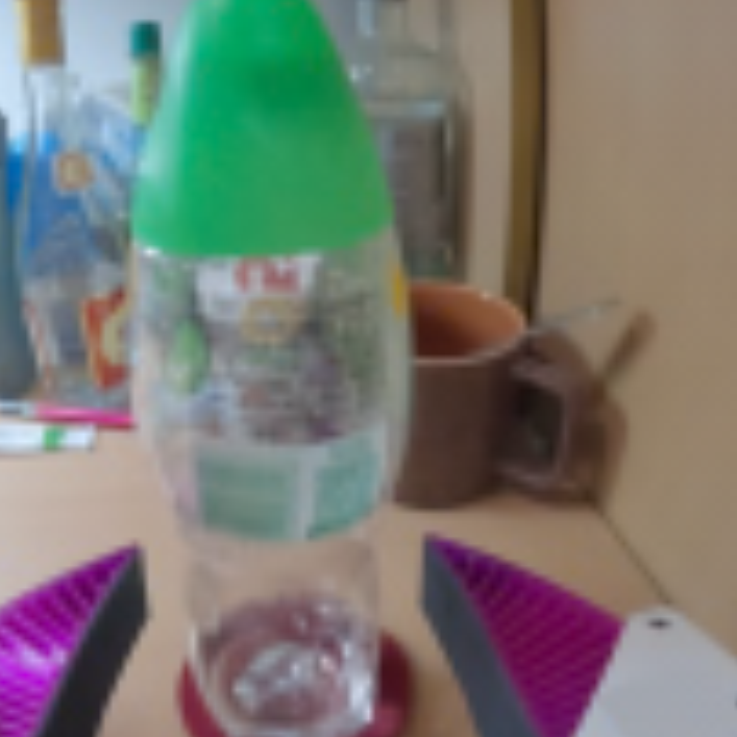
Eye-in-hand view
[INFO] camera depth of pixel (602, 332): 31 cm
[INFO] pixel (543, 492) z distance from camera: 35 cm
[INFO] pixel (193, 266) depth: 11 cm
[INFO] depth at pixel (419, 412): 30 cm
